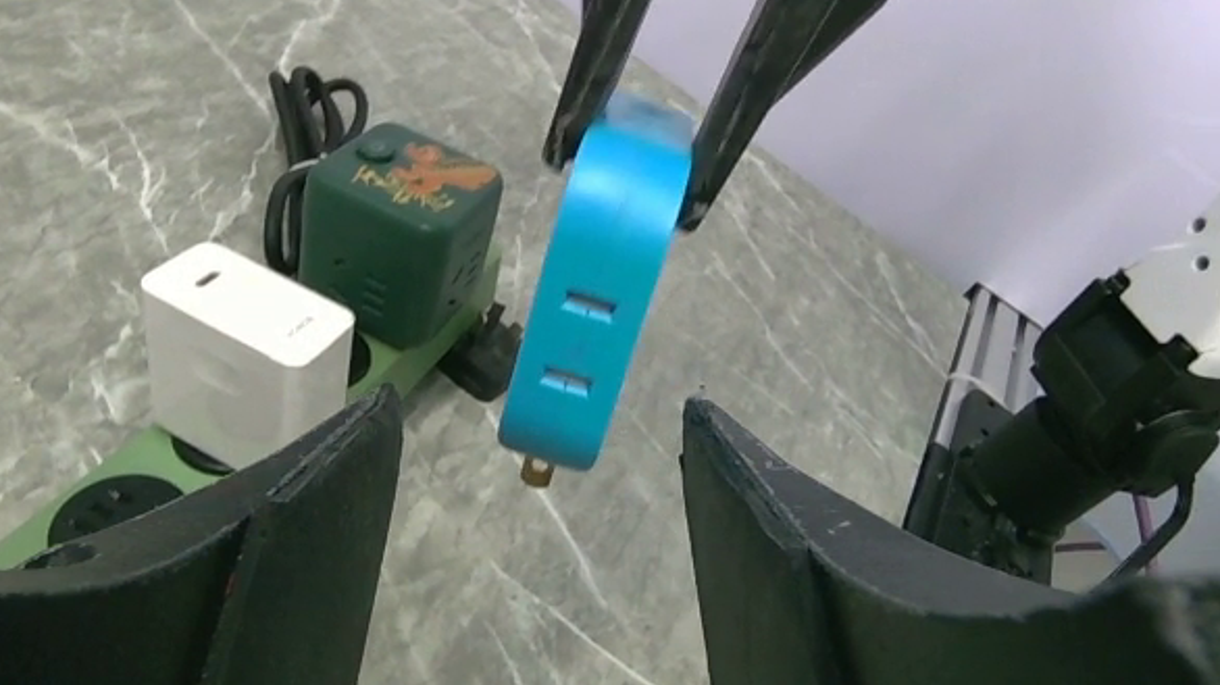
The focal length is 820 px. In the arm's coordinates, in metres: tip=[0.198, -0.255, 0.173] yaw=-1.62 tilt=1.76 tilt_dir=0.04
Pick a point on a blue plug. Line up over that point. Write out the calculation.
Blue plug: pixel (596, 300)
Where the gripper would land: (539, 412)
Gap right in the picture ≈ -0.006 m, ignoring height (the point only appears right of the landing spot because of the viewpoint)
Gap up in the picture ≈ -0.013 m, ignoring height (the point only appears above the landing spot because of the viewpoint)
Picture right, in the arm's axes = (cos(yaw), sin(yaw)) = (cos(-1.62), sin(-1.62)) = (-0.049, -0.999)
Picture up, in the arm's axes = (-sin(yaw), cos(yaw)) = (0.999, -0.049)
Move = gap right × picture right + gap up × picture up = -0.006 × (-0.049, -0.999) + (-0.013) × (0.999, -0.049) = (-0.013, 0.007) m
Target = tip + move = (0.198, -0.255) + (-0.013, 0.007) = (0.185, -0.248) m
Distance to move = √((-0.013)² + 0.007²) = 0.015 m
Lined up before the move (within 0.02 m)? 0.015 < 0.02, so yes
